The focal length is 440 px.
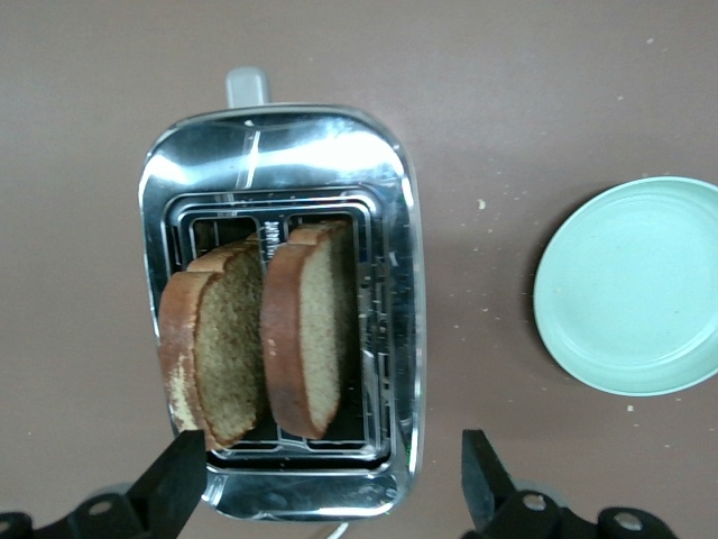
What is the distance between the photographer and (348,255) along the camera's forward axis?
0.826 feet

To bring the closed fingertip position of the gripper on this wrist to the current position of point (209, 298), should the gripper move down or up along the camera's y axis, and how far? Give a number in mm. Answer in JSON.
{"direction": "up", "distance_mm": 51}

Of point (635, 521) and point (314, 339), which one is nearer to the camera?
point (635, 521)

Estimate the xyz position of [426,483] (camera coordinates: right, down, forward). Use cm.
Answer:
(6.9, 22.4, 46.4)

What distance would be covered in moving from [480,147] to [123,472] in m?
0.514

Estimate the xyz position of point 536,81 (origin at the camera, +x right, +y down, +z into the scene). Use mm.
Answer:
(149, -166, 371)

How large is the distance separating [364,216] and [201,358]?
10.6 cm

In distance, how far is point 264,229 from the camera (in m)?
0.229

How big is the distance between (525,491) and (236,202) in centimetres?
18.4

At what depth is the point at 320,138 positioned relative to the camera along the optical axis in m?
0.216

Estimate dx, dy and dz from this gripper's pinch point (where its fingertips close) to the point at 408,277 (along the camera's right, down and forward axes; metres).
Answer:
(0.035, -0.060, 0.066)

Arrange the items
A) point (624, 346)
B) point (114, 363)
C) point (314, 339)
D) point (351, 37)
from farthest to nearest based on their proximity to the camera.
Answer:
point (114, 363) > point (624, 346) > point (351, 37) > point (314, 339)

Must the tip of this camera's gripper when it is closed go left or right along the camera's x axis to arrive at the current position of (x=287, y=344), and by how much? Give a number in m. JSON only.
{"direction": "left", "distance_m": 0.023}

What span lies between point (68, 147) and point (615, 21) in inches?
19.68

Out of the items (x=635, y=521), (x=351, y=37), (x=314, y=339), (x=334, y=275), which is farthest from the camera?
(x=351, y=37)

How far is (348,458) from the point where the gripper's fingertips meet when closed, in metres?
0.105

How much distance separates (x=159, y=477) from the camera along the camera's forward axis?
117 millimetres

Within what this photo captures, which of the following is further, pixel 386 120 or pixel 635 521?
pixel 386 120

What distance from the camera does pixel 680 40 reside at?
1.171 feet

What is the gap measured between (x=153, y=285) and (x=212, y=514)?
14.64 inches

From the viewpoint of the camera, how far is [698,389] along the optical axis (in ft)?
1.378

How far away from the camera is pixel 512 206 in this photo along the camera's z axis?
1.294 feet

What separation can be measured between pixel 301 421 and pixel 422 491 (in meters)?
0.318

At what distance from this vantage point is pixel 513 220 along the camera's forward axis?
397 mm

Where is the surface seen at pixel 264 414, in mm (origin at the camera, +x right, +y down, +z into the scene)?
(-62, 88, 271)

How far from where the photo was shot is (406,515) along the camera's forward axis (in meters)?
0.475

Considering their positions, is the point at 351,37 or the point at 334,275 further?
the point at 351,37
